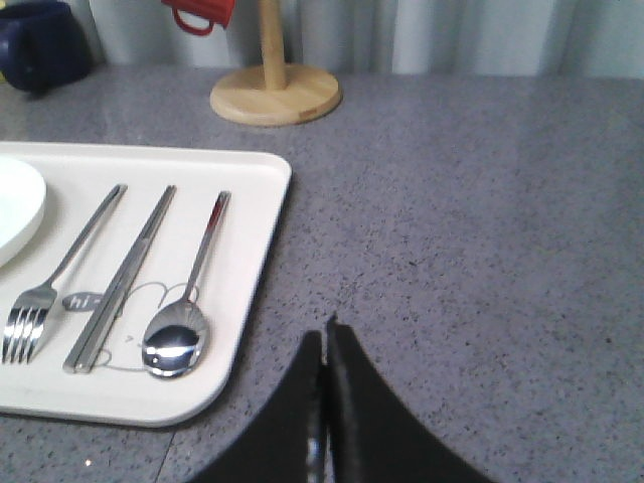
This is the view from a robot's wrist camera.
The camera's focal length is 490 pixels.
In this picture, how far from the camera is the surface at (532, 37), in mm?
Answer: 584 mm
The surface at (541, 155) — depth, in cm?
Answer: 46.6 cm
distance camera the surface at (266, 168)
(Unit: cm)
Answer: 44.8 cm
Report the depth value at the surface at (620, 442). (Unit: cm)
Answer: 24.7 cm
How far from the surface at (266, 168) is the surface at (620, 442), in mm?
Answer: 324 mm
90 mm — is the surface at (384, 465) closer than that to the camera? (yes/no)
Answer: Yes
